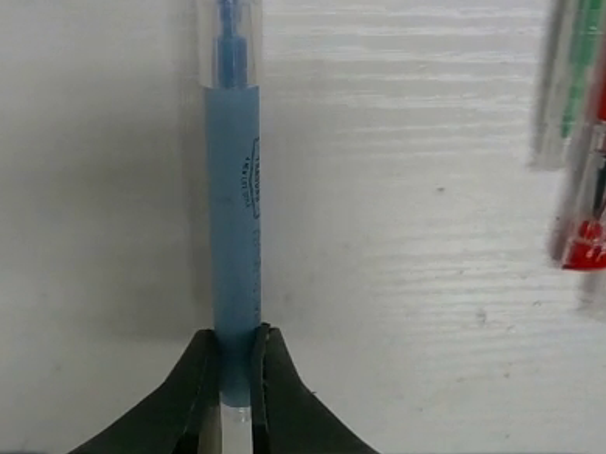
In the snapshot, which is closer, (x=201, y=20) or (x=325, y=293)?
(x=201, y=20)

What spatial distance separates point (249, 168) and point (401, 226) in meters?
0.042

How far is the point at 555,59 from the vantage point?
0.140 metres

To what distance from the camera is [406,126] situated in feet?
0.473

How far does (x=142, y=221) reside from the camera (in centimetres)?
14.9

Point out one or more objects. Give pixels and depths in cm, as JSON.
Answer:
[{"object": "blue pen", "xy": [235, 196], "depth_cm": 13.4}]

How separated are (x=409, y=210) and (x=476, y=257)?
2.2cm

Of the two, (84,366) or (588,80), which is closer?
(588,80)

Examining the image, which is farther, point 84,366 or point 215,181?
point 84,366

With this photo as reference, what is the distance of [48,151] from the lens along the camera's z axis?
142 mm

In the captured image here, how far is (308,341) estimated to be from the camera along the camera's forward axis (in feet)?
0.531

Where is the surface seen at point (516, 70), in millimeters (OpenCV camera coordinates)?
(47, -35, 141)

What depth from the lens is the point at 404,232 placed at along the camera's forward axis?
15.3 cm

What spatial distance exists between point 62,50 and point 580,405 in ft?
0.532

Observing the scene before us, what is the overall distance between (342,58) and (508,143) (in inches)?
1.72

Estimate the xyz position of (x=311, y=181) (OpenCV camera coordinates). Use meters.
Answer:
(0.002, -0.011, 0.147)

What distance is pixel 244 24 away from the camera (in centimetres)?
13.4

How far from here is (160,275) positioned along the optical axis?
15.4 cm
